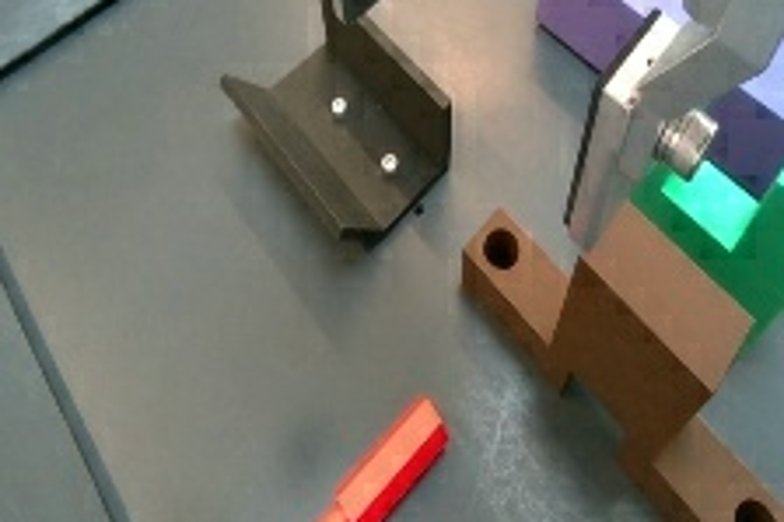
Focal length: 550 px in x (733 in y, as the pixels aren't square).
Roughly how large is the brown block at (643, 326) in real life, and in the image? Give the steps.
Actual size: about 7.1 cm
Edges: (588, 386), (698, 268)
Size in pixels = sqrt((698 - 588)^2 + (386 - 268)^2) = 161 px
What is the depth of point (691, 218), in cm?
27.6
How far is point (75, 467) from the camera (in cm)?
26.6
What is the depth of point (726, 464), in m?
0.249
